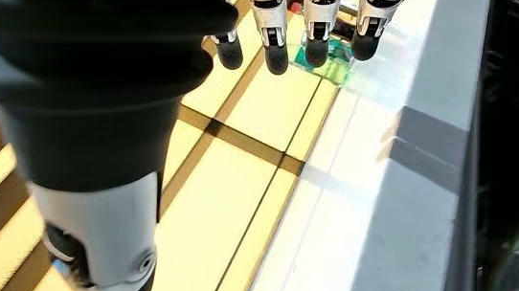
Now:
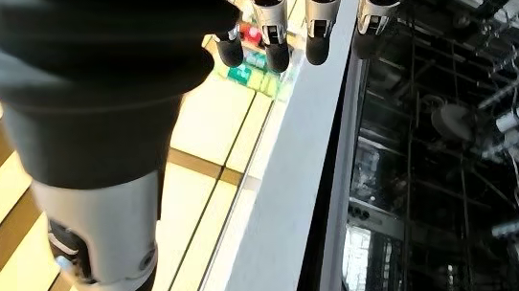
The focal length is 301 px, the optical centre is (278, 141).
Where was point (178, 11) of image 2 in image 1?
on the gripper
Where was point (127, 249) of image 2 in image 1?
on the gripper
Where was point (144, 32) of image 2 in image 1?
on the gripper
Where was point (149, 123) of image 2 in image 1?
on the gripper
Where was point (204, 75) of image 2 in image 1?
on the gripper
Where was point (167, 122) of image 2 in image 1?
on the gripper
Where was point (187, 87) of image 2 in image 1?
on the gripper
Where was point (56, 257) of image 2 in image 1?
on the gripper
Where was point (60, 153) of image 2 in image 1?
on the gripper
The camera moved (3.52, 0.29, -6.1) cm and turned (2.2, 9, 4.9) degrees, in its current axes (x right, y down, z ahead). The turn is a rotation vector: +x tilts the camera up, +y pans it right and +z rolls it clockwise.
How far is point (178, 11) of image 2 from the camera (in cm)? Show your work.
Same point in image 1: it moves with the camera, so can't triangulate
Depth by eye ≈ 5.5 cm
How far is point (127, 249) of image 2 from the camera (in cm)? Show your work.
Same point in image 1: it moves with the camera, so can't triangulate
Depth by eye ≈ 7.5 cm
